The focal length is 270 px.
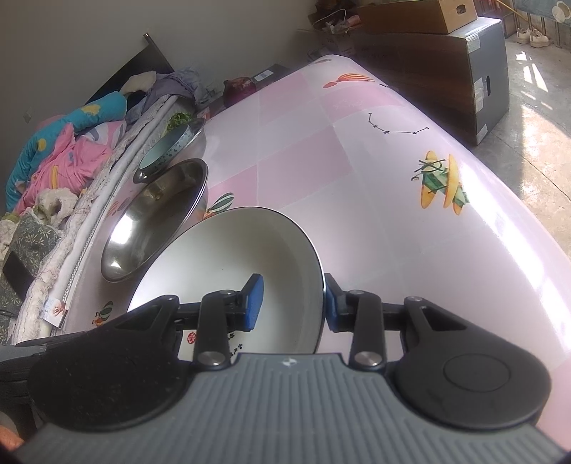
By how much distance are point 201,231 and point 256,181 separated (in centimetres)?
11.3

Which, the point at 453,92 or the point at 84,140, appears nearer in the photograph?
the point at 453,92

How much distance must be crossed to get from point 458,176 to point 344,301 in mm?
144

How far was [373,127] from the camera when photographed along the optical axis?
255 mm

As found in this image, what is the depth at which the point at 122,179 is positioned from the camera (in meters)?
0.80

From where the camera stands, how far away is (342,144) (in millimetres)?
264

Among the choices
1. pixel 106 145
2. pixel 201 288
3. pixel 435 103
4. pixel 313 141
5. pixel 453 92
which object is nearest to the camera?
pixel 201 288

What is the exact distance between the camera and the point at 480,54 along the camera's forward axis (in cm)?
54.9

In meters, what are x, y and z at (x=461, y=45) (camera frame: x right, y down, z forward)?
(0.503, -0.503, 0.531)

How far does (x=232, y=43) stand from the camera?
1.56 meters

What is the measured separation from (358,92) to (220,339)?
353mm

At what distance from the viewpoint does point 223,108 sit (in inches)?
31.54

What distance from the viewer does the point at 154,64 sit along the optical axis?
1.51 meters

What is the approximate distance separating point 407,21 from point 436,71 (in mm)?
200

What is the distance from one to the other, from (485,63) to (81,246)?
132.4 centimetres

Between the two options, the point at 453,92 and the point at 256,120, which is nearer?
the point at 256,120

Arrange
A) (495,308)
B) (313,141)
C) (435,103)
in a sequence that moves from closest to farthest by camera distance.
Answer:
1. (495,308)
2. (313,141)
3. (435,103)

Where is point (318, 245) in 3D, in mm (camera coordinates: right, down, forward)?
(22, 20, 194)

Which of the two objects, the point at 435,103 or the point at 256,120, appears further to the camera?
the point at 435,103

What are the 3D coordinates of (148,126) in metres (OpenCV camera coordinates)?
(-0.634, -0.412, 1.034)

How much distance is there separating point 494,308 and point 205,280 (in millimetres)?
197

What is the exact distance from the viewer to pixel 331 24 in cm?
128.3

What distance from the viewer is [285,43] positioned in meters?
1.61
